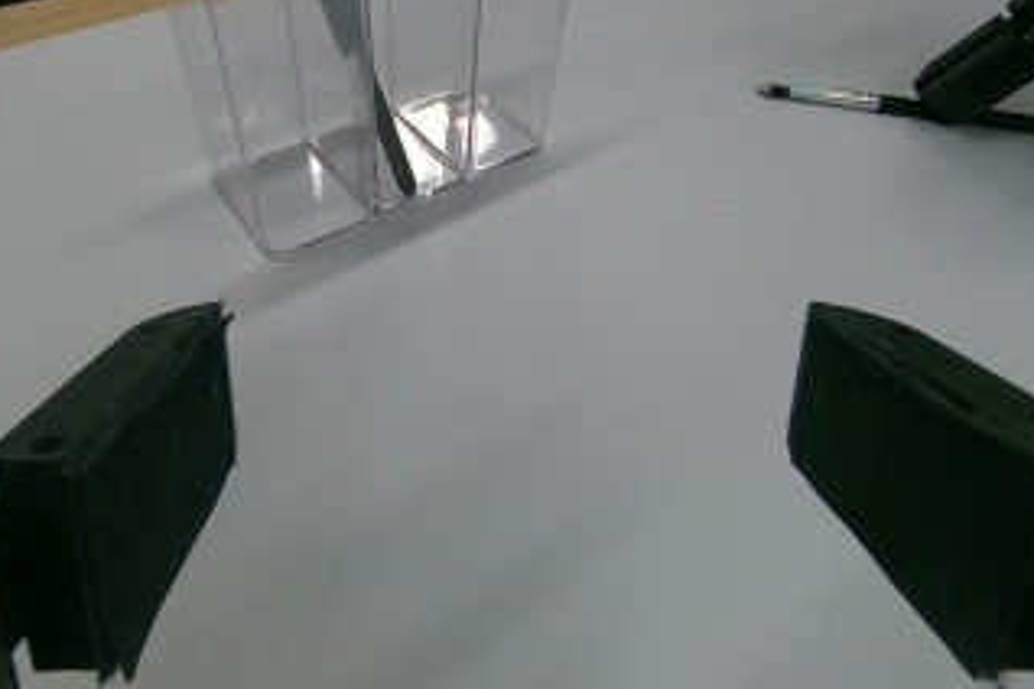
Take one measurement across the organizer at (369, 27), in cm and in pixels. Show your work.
Physical span ≈ 13.1 cm
Opposite edges: (190, 82), (551, 82)
Apparent span = 551 − 190 = 361 px
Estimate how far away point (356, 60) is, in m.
0.214
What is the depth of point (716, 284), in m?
0.249
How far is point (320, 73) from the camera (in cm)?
21.0
